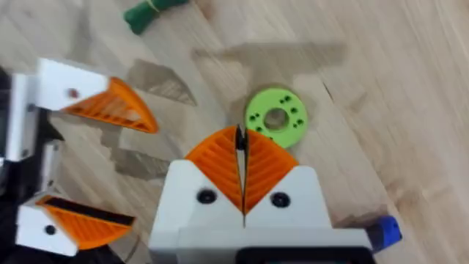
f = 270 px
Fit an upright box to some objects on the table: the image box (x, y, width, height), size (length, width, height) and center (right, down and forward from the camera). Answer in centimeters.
- blue plastic object: [366, 216, 36, 37], [5.1, 3.5, 3.7], [23.6, 15.8, 43.1] cm

